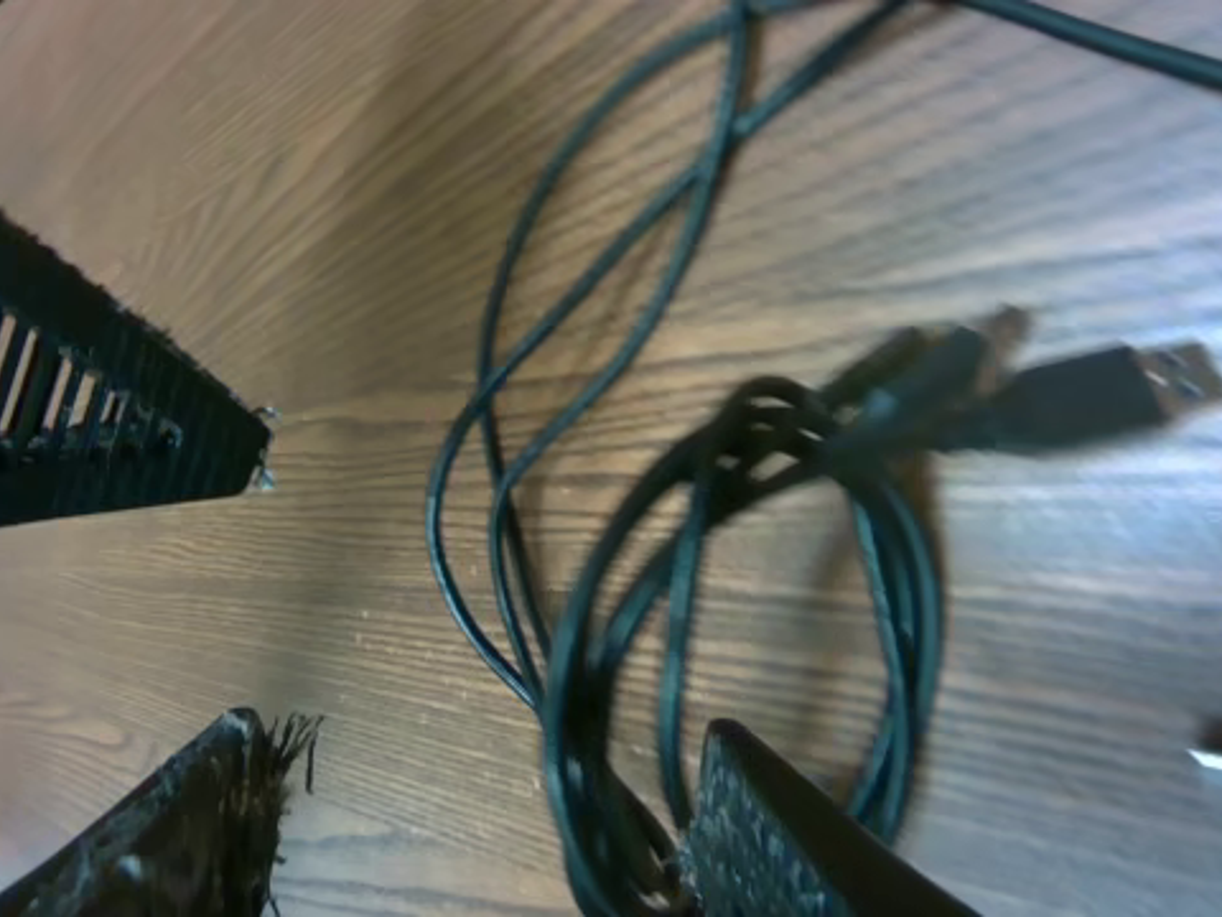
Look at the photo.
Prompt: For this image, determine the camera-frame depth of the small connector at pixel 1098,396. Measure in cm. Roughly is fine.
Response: Around 16 cm.

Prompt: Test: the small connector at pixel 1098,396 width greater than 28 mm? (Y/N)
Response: N

